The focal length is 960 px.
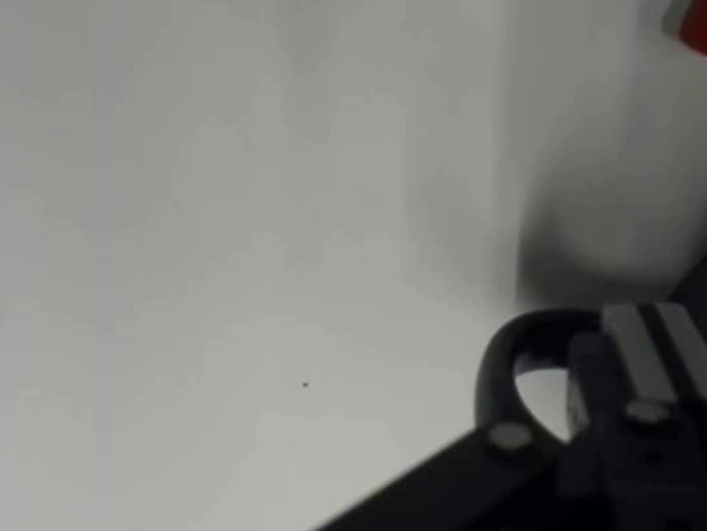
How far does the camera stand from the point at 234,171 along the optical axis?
24.0 cm

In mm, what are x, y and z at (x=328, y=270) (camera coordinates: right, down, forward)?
(-6, 1, 243)

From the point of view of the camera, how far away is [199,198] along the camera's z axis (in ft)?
0.800

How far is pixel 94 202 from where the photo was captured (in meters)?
0.250

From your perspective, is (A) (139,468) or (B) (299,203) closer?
(B) (299,203)

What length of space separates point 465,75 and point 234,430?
0.375 ft

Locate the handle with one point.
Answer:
[494,386]

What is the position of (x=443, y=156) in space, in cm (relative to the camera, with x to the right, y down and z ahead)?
(2.2, -2.6, 22.7)

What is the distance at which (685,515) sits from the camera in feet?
0.315

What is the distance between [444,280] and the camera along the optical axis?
0.779 feet

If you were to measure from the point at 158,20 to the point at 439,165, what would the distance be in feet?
0.242

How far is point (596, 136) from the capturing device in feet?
0.714

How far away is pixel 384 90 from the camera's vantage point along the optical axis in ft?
0.739

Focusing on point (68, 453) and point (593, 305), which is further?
point (68, 453)

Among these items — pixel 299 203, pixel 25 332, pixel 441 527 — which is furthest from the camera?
pixel 25 332

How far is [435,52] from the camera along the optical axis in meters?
0.220

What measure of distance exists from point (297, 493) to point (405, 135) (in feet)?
0.344

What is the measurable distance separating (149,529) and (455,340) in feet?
0.350
